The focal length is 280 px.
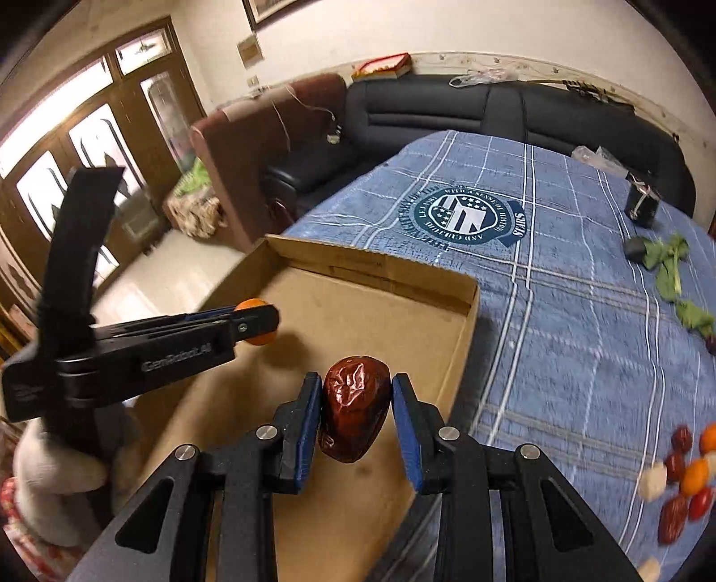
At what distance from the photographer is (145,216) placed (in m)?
2.246

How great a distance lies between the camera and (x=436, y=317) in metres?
0.206

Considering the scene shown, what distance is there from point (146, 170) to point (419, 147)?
3.068 m

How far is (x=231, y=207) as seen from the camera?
1275mm

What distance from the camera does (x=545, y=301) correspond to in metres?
0.193

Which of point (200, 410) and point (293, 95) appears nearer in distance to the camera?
point (200, 410)

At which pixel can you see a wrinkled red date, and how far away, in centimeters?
[354,414], 10.1 centimeters

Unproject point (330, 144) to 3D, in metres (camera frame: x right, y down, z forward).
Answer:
(-0.124, -0.868, 1.262)

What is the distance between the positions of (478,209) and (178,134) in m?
3.328

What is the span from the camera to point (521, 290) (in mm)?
206

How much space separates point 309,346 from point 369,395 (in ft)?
0.375

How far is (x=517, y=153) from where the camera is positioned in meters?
0.374

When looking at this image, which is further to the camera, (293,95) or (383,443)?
(293,95)

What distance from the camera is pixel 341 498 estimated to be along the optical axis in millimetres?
137

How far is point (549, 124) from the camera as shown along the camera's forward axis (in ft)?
2.250

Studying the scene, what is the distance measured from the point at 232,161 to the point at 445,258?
127.9 cm

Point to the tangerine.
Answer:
[258,339]

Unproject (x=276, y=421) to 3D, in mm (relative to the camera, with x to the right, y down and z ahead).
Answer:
(-26, 38, 85)

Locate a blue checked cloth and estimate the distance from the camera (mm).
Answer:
(560, 291), 194 mm

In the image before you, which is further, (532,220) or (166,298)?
(166,298)
